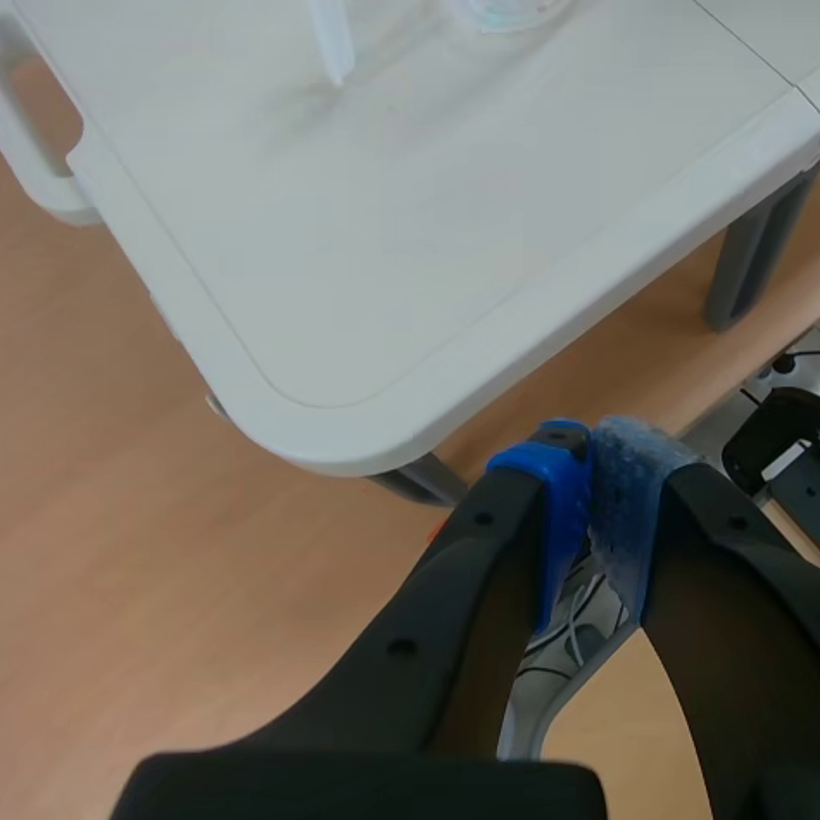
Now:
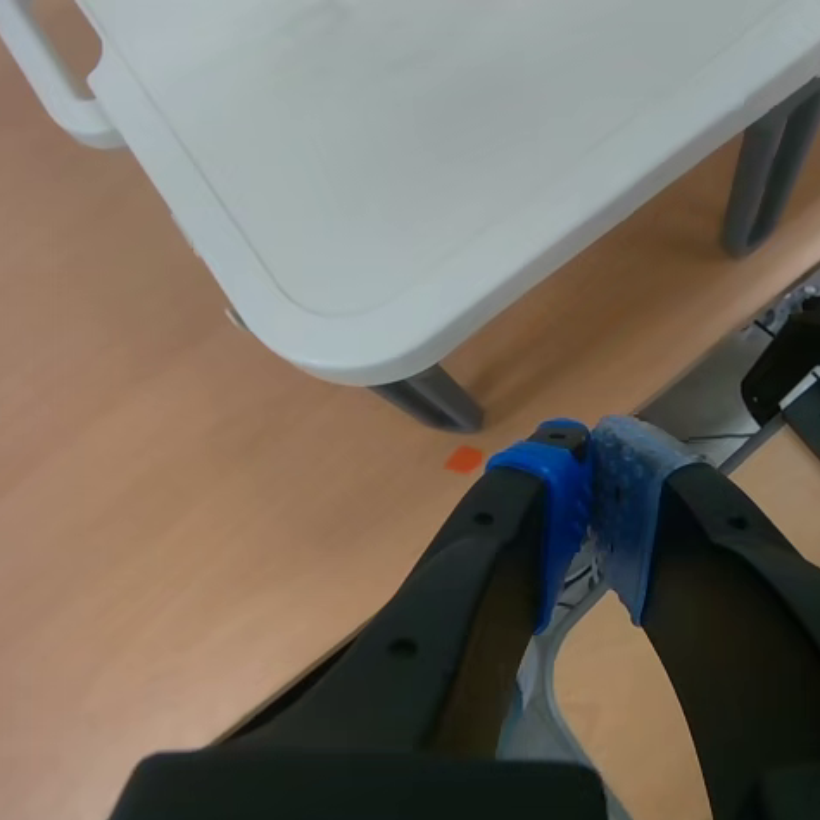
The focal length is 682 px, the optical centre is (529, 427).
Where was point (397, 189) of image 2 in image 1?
[388, 276]
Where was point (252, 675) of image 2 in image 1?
hidden
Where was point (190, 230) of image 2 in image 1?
[171, 315]
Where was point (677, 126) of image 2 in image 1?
[671, 219]
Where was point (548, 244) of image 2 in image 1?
[542, 335]
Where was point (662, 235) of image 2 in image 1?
[644, 307]
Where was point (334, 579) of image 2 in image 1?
[308, 659]
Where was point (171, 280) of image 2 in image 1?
[143, 345]
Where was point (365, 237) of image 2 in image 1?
[354, 325]
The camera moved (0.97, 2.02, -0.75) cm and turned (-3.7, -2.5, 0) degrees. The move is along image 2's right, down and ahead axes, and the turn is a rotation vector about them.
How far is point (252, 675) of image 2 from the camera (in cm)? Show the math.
Match in image 1: hidden, so can't triangulate
Estimated depth ~ 49.5 cm
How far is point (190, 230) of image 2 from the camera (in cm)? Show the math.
Match in image 1: (171, 315)
Lens distortion: small
Without the rotation = (171, 315) rotated by (3.7, 2.5, 0) degrees = (204, 272)
Parallax in y = 272 - 230 = 42 px
Pixels from centre = 272 - 427 = -155 px
Depth = (focal length * move down - pixels from centre * move ahead) / parallax = (682 * 2.02 - (-155) * (-0.75)) / 42 = (1377.64 - 116.25) / 42 = 1261.39 / 42 = 30.0 cm
